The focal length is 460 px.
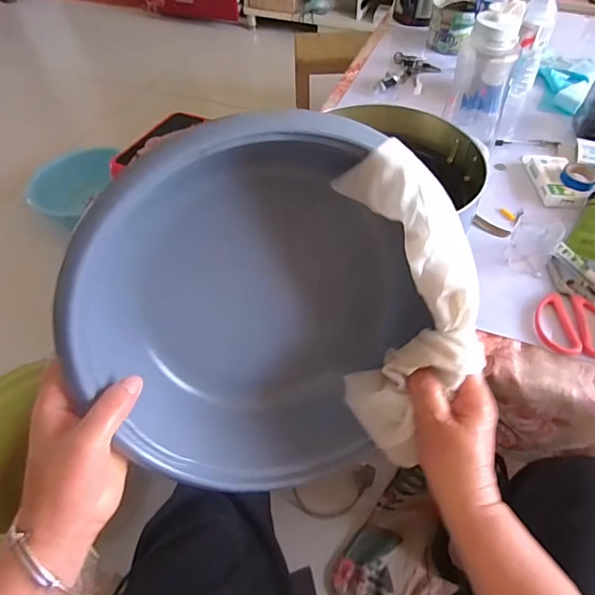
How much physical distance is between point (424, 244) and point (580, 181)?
24.03 inches

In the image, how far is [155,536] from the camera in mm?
568

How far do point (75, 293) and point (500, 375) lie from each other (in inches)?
19.10

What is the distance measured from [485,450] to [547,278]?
0.397m

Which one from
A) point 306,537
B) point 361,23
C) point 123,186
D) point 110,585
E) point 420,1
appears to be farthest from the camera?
point 361,23

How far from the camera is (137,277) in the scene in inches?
13.33

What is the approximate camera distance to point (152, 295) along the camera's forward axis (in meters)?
0.356

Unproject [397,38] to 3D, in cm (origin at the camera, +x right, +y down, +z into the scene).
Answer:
(30.2, -78.4, 131.3)

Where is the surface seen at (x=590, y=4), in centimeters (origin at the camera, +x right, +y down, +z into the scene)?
(122.9, -122.8, 177.6)

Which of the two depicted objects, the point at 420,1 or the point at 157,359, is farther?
the point at 420,1

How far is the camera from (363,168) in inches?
11.73

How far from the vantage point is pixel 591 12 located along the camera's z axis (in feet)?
5.814

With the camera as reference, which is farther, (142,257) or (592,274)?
(592,274)

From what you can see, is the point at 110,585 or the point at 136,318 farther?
the point at 110,585

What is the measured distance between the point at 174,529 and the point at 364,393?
12.84 inches

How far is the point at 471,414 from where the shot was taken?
35.0 centimetres

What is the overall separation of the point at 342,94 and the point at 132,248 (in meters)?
0.831

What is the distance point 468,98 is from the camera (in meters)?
0.806

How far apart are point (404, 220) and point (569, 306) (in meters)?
0.432

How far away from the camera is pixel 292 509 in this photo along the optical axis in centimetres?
91.2

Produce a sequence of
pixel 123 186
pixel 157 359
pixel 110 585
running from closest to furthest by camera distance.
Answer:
pixel 123 186
pixel 157 359
pixel 110 585

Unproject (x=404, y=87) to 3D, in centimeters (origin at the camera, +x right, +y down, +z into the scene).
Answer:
(25.2, -49.6, 103.0)

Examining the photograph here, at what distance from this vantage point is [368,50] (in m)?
1.152
